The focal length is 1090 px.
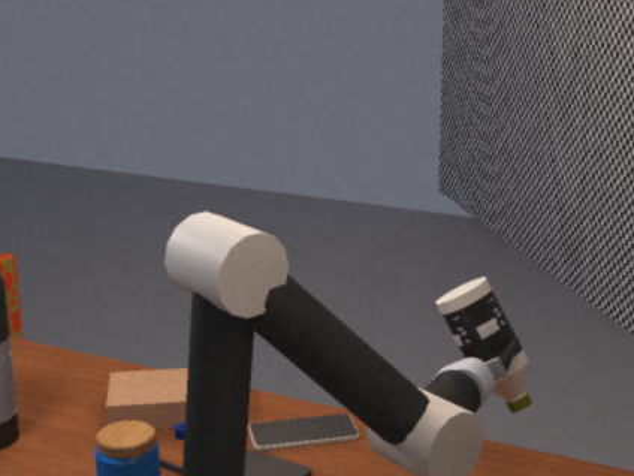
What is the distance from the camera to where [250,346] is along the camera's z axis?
3.477ft

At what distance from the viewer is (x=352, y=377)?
1.072 meters

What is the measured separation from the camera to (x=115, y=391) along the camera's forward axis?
1.598 metres

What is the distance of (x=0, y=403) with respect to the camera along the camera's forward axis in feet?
4.935

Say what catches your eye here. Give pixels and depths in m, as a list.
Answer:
- bottle [486, 336]: 1.325 m

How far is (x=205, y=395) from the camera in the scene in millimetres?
1052

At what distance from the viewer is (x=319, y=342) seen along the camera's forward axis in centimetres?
105.7

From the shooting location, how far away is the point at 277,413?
161.8 centimetres

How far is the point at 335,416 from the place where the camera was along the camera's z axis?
1590mm
